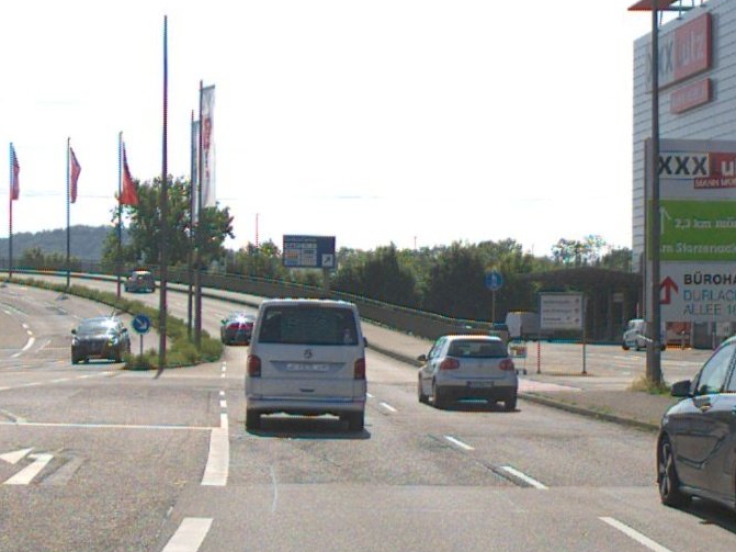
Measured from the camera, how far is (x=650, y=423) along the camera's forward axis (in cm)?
2934

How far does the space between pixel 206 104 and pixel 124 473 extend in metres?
61.6

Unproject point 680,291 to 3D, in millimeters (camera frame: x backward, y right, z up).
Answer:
(-42922, 7626, -368)

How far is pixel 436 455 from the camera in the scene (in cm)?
2104

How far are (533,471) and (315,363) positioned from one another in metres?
7.78

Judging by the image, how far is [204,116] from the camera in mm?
78623

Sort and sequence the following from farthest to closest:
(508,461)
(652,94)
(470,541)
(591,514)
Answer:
(652,94) → (508,461) → (591,514) → (470,541)

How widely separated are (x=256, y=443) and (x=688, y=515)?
29.0 ft

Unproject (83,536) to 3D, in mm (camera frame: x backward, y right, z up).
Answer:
(-12664, -2030, -1770)

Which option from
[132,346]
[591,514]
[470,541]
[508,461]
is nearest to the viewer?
[470,541]

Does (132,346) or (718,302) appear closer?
(718,302)

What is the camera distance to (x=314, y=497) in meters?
15.8

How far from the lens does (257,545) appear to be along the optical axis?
485 inches

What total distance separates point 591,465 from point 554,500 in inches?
164

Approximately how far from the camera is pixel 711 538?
12973 millimetres

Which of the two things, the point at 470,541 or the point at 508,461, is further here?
the point at 508,461

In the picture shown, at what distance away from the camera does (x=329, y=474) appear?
1823 cm

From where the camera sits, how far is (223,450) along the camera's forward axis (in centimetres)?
2114

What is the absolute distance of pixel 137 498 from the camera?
15484 mm

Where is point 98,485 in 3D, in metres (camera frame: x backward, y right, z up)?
(-16.39, -2.49, -1.85)

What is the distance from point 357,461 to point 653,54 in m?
23.4

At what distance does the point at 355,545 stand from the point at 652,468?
26.9 ft

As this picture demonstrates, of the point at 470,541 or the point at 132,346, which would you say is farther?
the point at 132,346
